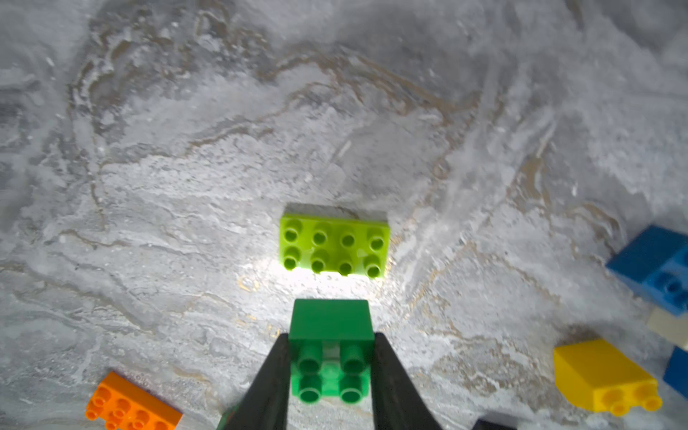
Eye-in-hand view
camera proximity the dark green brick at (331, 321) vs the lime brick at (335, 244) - The dark green brick
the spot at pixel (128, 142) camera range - 139 mm
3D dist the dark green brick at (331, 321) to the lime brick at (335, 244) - 52 mm
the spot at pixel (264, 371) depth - 73 mm
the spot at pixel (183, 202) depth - 147 mm
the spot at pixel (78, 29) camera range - 125 mm
